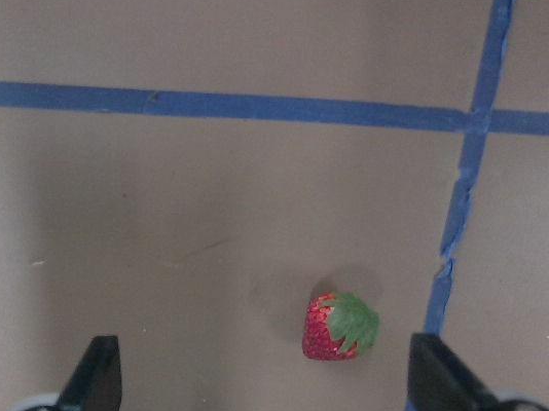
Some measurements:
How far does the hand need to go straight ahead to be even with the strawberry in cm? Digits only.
4.3
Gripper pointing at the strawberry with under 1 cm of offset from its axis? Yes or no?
no
